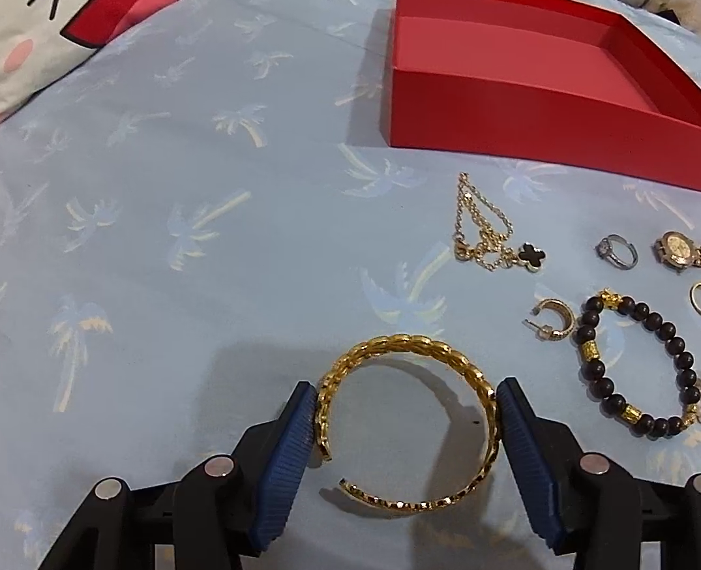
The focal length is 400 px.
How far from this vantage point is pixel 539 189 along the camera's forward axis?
19.2cm

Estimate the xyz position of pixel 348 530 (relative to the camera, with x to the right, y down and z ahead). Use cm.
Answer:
(-0.3, 7.7, 11.0)

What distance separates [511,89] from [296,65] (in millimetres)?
180

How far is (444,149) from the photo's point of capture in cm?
20.8

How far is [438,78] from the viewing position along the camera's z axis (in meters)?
0.172

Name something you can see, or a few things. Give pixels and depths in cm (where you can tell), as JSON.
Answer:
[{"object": "gold bangle", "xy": [403, 426]}, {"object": "blue cloth", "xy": [142, 250], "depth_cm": 17.8}]

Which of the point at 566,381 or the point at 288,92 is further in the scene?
the point at 288,92

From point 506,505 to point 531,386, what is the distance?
0.045 meters

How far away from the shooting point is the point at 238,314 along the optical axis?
0.156 meters

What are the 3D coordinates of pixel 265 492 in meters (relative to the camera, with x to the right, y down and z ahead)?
(-0.019, 0.042, 0.074)

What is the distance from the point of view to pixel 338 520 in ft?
0.367

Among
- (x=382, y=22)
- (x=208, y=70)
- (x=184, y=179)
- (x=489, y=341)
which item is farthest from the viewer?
(x=382, y=22)

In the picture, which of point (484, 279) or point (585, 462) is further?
point (484, 279)

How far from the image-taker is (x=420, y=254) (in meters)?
0.169

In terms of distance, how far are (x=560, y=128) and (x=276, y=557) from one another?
9.16 inches

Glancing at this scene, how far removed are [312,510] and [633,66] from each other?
1.431 ft

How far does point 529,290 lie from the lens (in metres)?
0.157

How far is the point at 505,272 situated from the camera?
16.2 cm
